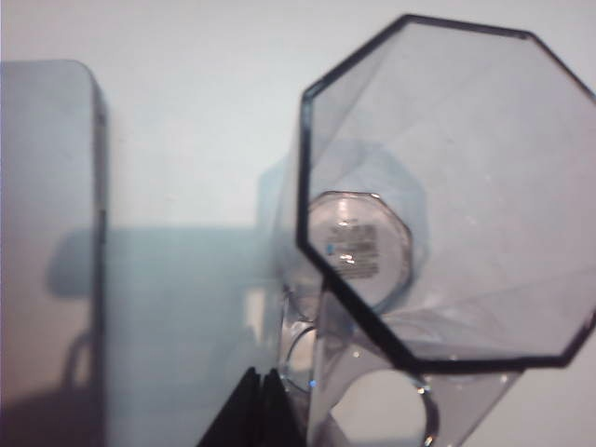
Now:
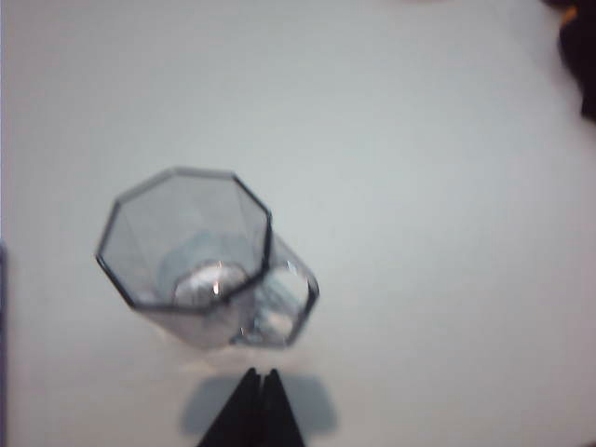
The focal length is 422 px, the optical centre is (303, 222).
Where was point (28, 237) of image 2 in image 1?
[140, 91]
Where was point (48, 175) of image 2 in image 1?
out of view
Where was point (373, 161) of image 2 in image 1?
out of view
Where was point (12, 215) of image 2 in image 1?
[113, 47]
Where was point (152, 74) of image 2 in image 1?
out of view
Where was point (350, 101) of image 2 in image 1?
out of view
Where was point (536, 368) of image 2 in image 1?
out of view
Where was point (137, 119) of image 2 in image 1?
out of view
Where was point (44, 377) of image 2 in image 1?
[168, 323]
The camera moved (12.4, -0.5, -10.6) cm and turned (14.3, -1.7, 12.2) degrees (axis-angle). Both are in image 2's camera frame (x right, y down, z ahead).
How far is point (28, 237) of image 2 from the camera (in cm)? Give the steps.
In image 1: (140, 91)
Lens distortion: small
Without the rotation = (140, 91) rotated by (-14.3, 1.7, -12.2) degrees = (148, 234)
Shift in x = 148 - 28 = 120 px
Pixels from centre = 148 - 303 = -155 px
Depth = (focal length × move right - pixels from centre × move ahead) / shift = (422 × 12.4 - (-155) × (-10.6)) / 120 = (5232.8 - 1643) / 120 = 3589.8 / 120 = 29.9 cm
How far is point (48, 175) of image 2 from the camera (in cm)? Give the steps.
In image 1: out of view, so can't triangulate
Depth ≈ 33.0 cm
